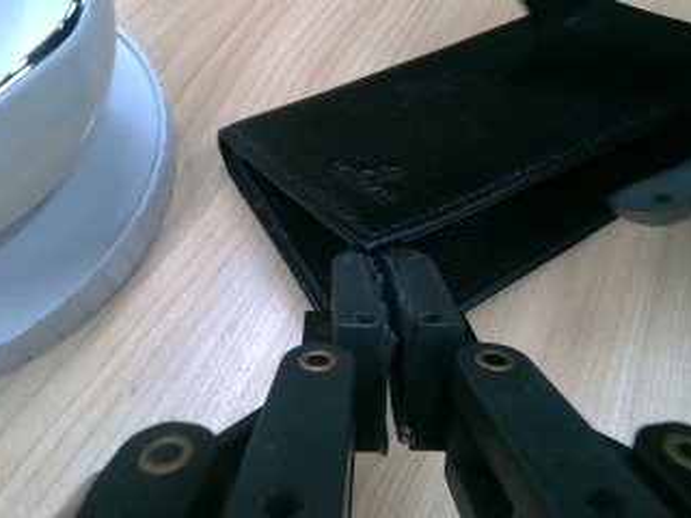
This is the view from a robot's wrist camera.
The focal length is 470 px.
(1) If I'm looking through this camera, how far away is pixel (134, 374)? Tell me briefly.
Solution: Estimated at 5.4 inches.
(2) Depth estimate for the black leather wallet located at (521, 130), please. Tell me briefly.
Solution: 5.2 inches from the camera.
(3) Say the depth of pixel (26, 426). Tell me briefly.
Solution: Roughly 5.0 inches from the viewpoint.
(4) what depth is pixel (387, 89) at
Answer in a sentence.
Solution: I'd estimate 6.4 inches.
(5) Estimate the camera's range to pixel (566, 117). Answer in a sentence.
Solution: Pixel (566, 117) sits about 5.4 inches away.
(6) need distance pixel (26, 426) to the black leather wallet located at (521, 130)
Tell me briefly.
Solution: Roughly 6.4 inches in a straight line.
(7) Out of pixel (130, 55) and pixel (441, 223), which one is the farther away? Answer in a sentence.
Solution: Pixel (130, 55) is farther.
